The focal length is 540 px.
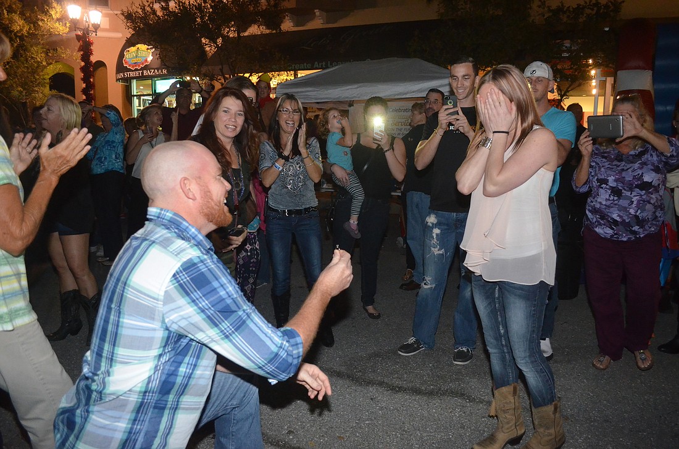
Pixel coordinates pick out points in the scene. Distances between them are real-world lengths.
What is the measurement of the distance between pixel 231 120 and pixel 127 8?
62.2ft

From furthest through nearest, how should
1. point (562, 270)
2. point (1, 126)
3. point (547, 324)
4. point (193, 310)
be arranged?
point (562, 270)
point (547, 324)
point (1, 126)
point (193, 310)

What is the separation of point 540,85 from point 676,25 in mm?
5664

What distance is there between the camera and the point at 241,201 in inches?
151

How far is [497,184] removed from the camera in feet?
9.46

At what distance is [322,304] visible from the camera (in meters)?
2.18

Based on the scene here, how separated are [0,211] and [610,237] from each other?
4157 millimetres

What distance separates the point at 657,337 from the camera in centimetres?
511

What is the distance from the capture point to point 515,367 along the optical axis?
3170mm

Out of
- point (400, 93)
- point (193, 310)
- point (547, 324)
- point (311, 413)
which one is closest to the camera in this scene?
point (193, 310)

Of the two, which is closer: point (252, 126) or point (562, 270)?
point (252, 126)

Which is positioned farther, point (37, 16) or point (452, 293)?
point (37, 16)

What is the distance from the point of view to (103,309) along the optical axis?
1.92m

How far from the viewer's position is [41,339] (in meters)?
2.50

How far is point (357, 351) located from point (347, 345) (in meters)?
0.15

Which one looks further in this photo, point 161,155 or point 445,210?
point 445,210

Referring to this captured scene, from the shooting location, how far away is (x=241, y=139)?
4.12 meters

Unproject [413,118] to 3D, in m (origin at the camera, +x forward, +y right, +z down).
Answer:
(7.56, 1.04, -1.49)

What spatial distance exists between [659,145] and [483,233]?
6.62ft

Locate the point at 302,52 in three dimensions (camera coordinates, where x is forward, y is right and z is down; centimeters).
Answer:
(1772, -122, -565)

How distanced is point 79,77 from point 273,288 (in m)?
25.4

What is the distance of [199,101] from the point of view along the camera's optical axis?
21.5 meters

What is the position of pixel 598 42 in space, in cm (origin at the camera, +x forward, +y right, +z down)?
(1302, 622, -438)
